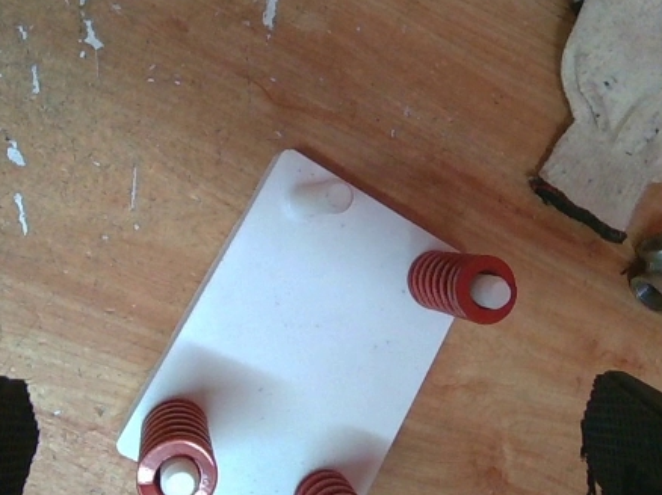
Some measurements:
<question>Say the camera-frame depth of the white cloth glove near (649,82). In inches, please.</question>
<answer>About 13.0 inches</answer>
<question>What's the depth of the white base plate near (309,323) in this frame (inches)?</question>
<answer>About 11.3 inches</answer>
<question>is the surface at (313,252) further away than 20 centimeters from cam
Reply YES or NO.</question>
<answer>YES</answer>
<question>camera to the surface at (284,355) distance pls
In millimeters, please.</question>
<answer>About 284 millimeters</answer>
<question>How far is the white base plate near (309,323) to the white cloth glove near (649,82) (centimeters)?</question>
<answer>About 23.5 centimeters</answer>
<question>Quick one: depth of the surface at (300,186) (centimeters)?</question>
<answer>About 28.1 centimeters</answer>
